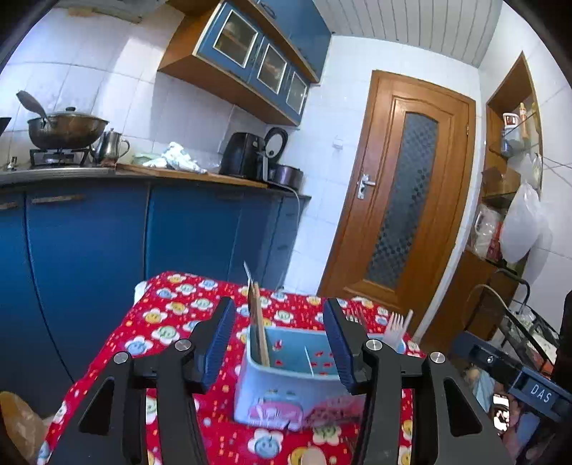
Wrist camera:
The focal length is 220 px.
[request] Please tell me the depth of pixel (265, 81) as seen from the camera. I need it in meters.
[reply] Around 1.016 metres.
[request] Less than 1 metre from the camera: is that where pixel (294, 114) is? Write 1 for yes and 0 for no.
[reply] 0
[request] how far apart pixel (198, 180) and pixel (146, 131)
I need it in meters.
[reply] Somewhere around 0.564 metres.
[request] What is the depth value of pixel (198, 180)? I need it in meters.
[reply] 0.662 metres or so.
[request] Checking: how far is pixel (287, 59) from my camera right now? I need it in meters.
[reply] Around 1.073 metres.
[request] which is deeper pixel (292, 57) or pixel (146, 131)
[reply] Farther: pixel (292, 57)
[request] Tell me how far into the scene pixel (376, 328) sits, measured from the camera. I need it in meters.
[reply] Estimated at 0.436 metres.
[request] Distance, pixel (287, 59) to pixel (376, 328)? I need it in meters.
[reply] I get 1.556 metres.
